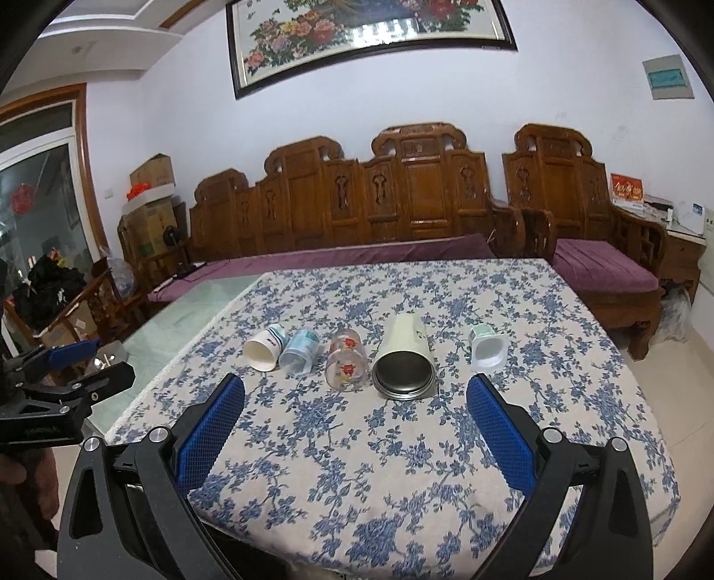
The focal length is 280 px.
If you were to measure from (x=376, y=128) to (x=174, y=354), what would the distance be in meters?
1.458

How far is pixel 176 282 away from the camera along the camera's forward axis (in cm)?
154.5

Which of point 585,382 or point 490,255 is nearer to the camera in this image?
point 585,382

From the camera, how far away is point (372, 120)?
131.5cm

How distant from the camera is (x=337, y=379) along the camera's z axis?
0.450 metres

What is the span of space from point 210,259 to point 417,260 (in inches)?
61.41

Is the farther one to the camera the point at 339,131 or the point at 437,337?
the point at 339,131

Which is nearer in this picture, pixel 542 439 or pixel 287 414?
pixel 542 439

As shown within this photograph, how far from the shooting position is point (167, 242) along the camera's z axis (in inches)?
65.41

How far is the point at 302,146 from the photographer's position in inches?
57.39

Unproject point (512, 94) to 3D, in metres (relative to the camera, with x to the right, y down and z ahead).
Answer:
(0.873, -1.144, 1.010)

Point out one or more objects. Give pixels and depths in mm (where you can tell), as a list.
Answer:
- tumbler [405, 357]
- tablecloth [402, 469]: 286 mm

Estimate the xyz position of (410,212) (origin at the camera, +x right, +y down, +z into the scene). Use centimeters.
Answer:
(29.7, -47.9, 141.0)

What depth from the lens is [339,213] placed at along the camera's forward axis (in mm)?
1524

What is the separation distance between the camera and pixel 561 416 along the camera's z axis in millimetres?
281

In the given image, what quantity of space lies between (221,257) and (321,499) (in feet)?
6.323

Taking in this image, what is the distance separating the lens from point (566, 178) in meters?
1.070

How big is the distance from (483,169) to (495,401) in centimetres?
149.3
